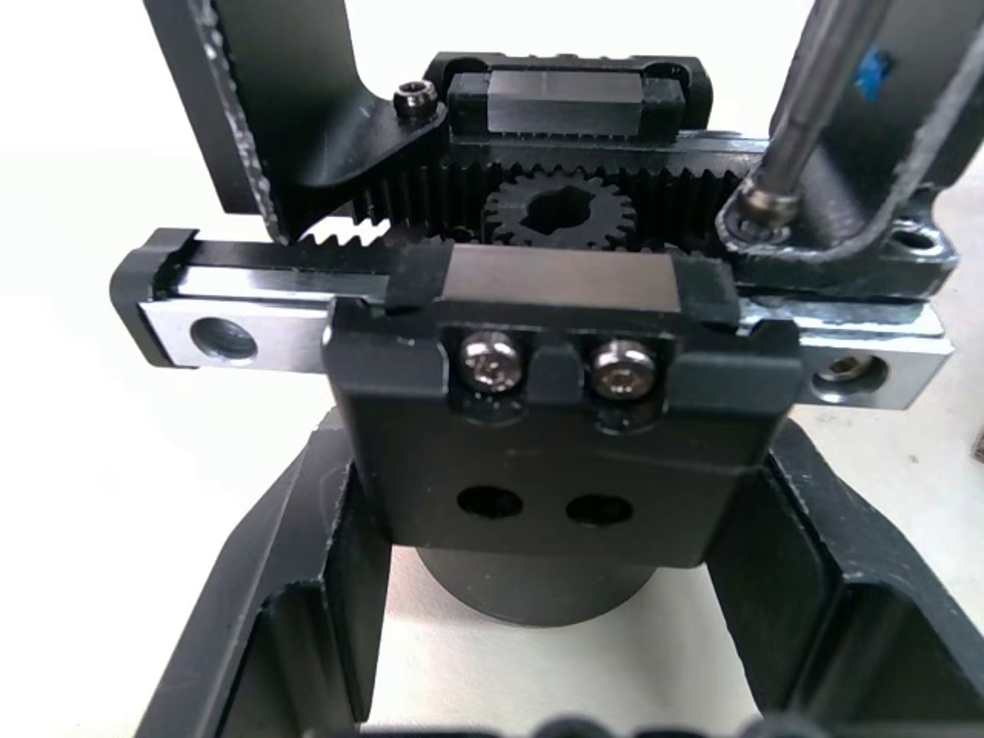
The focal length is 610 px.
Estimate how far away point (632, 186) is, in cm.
7.1
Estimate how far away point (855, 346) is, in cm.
5.6
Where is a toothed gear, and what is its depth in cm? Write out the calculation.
Location: (558, 211)
Edges: (485, 207), (634, 213)
Apparent span = √((634 − 485)² + (213 − 207)²) = 149 px
Physical span ≈ 1.6 cm
Depth = focal length × physical span / apparent span = 610 × 1.6 / 149 = 6.6 cm
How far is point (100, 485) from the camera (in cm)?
11.5
